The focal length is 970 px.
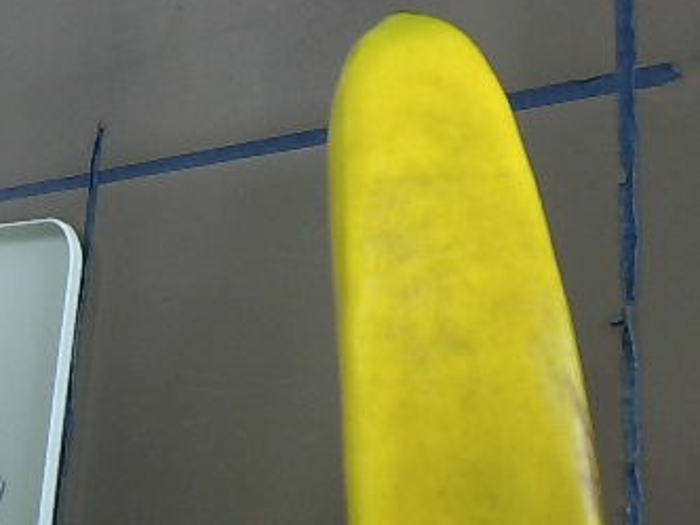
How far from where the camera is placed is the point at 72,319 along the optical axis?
2.234 feet

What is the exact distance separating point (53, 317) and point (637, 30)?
0.45 m

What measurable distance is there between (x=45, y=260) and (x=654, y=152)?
458 millimetres

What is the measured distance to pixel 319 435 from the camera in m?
0.53

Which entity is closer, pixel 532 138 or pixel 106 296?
pixel 532 138

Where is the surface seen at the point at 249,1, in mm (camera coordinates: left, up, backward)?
(64, 168, -620)

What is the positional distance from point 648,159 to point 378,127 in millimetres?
317

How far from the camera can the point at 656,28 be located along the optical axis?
0.44 metres

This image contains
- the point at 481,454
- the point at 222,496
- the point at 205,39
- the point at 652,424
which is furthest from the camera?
the point at 205,39

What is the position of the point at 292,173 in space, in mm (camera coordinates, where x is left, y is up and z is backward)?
(34, 52, -573)

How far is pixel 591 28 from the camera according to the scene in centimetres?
45.9

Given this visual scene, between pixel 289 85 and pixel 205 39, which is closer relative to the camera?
pixel 289 85

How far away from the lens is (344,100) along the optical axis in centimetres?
15.2

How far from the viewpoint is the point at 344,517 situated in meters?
0.51

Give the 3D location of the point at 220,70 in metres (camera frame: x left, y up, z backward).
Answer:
(0.084, 0.124, -0.628)

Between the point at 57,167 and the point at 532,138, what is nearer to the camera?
the point at 532,138

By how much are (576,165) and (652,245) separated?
55mm

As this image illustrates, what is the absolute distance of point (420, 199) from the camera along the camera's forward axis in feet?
0.44

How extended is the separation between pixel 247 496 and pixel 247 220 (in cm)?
16.0

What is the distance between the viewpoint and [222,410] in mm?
581

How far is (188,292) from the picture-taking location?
61.6cm

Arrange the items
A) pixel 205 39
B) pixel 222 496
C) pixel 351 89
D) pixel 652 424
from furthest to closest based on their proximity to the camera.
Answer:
pixel 205 39
pixel 222 496
pixel 652 424
pixel 351 89

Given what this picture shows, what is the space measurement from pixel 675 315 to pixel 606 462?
71 millimetres
